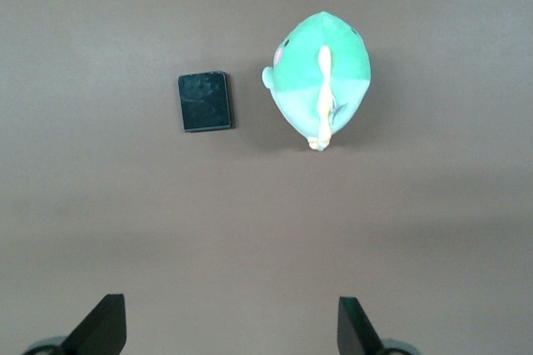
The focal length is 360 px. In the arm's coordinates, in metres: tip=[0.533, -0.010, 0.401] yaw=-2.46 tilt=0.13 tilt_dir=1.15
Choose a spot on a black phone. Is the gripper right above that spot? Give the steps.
Black phone: pixel (203, 90)
Spot straight below the gripper: (278, 167)
Offset right in the image ≈ -0.109 m
Offset up in the image ≈ 0.117 m
Image right, in the arm's axes = (cos(yaw), sin(yaw)) = (cos(-2.46), sin(-2.46)) = (-0.777, -0.630)
Image up, in the arm's axes = (-sin(yaw), cos(yaw)) = (0.630, -0.777)
Move = offset right × image right + offset up × image up = -0.109 × (-0.777, -0.630) + 0.117 × (0.630, -0.777) = (0.158, -0.022) m
New position = tip + move = (0.533, -0.010) + (0.158, -0.022) = (0.691, -0.032) m
Distance to move = √(0.158² + (-0.022)²) = 0.160 m
Lined up (within 0.02 m)? 0.160 ≥ 0.02, so no
